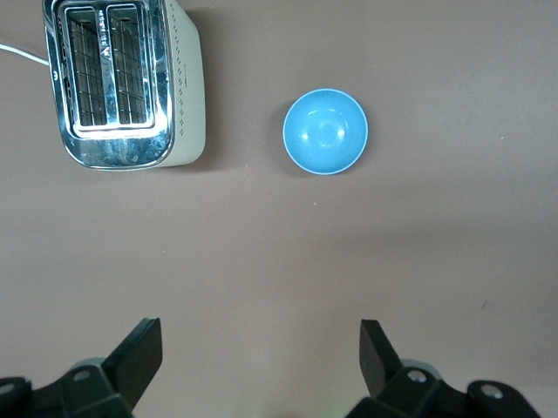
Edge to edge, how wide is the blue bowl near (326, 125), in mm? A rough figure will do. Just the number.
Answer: 137
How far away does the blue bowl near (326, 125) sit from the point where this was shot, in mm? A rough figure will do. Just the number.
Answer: 565
